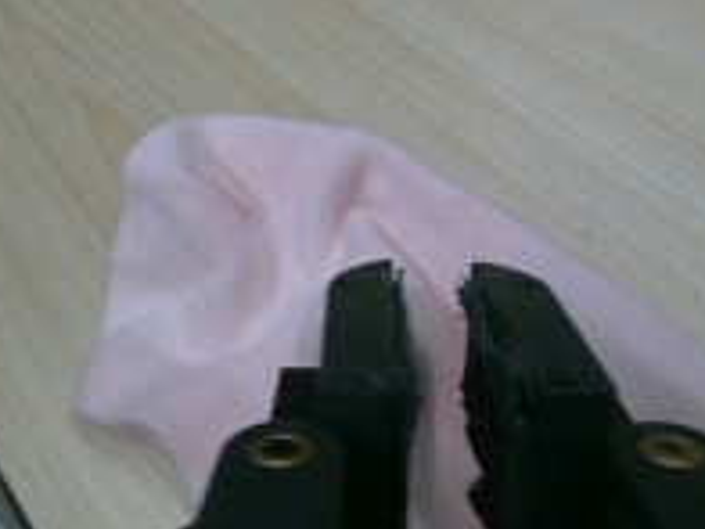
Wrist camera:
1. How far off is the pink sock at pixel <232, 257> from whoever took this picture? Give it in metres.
Approximately 0.173 m.
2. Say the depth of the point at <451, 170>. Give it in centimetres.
I'd say 16.8 cm.
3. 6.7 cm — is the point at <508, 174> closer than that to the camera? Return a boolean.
false
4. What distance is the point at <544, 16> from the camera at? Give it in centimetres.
18.0 cm, roughly.
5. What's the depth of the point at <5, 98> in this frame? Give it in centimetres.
Close to 22.5 cm.
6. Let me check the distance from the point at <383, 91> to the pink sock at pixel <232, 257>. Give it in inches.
My estimate is 2.1 in.
